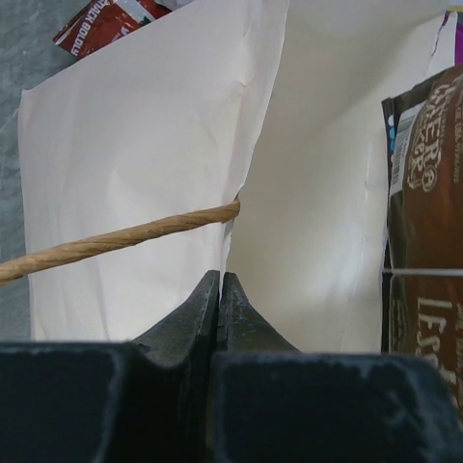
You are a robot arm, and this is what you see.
is the red packet left of the jaws
=> Yes
Tool tip moves 20 centimetres along its heading. Still short of the red packet afterwards?
=> Yes
